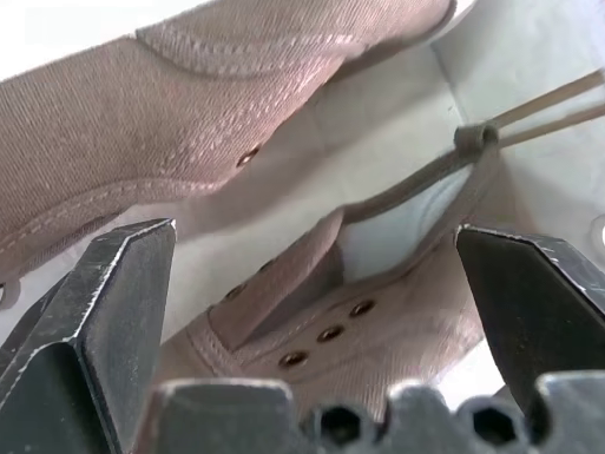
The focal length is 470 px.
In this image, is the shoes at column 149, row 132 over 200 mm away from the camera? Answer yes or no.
No
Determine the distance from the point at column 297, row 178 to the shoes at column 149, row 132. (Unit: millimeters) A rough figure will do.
80 mm
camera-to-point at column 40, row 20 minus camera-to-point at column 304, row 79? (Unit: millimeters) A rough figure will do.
-23 mm
